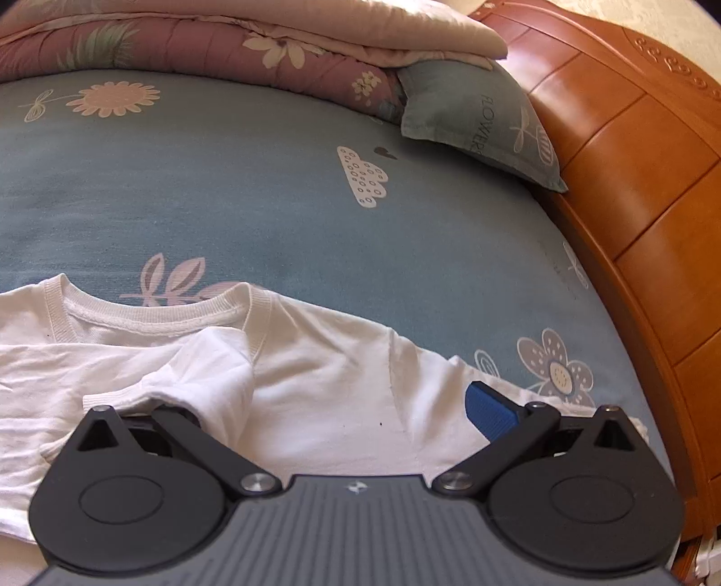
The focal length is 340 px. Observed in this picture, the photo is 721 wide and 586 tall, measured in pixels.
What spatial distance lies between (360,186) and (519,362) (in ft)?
0.933

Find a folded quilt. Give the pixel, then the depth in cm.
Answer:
(225, 50), 43.0 cm

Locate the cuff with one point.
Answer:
(112, 400)

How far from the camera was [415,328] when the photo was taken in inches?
11.89

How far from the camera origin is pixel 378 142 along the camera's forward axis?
1.697 feet

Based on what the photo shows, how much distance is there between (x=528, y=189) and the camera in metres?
0.733

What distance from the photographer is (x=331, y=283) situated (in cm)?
29.1

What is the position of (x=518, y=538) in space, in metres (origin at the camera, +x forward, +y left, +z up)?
(0.041, -0.027, -0.039)

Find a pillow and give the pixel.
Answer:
[477, 117]

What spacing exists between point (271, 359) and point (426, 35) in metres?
0.671

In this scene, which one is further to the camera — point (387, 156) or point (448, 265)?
point (387, 156)

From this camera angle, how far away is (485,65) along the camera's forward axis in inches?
22.16

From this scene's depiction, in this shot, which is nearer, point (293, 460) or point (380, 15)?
point (293, 460)

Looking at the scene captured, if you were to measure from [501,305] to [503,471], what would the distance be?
36.1cm

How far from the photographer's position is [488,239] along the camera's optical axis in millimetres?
471

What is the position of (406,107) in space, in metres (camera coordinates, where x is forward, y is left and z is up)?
(0.543, -0.092, 0.365)

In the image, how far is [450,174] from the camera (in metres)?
0.556

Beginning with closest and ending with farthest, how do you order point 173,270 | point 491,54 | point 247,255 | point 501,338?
point 173,270 → point 247,255 → point 501,338 → point 491,54

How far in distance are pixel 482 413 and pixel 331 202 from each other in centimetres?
29.4

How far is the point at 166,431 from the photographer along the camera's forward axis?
73mm

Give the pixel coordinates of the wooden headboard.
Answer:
[631, 180]
